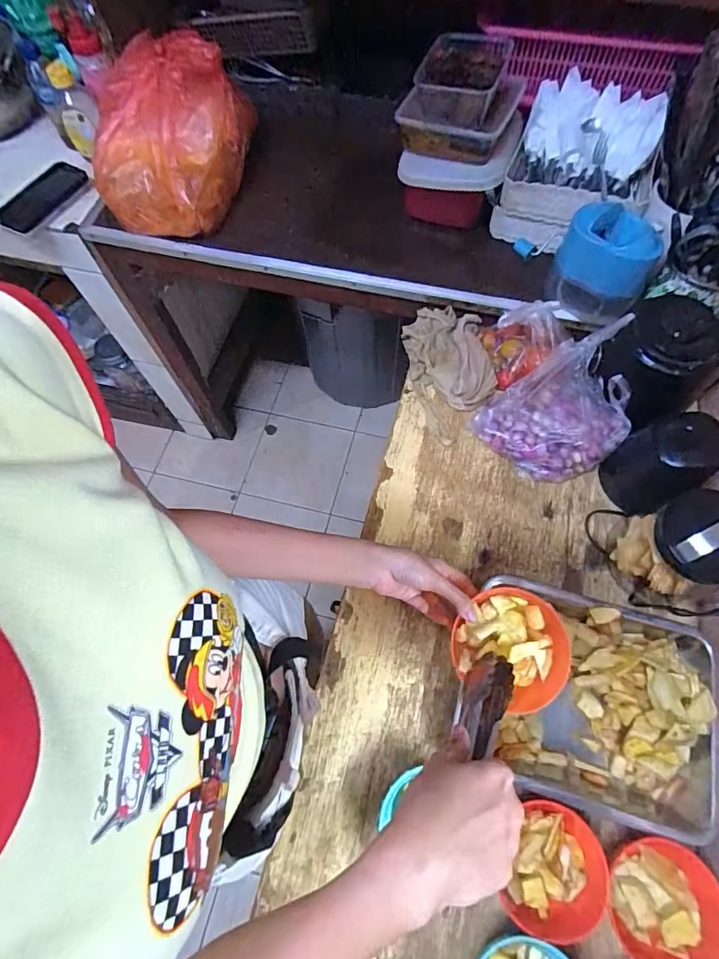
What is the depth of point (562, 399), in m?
0.59
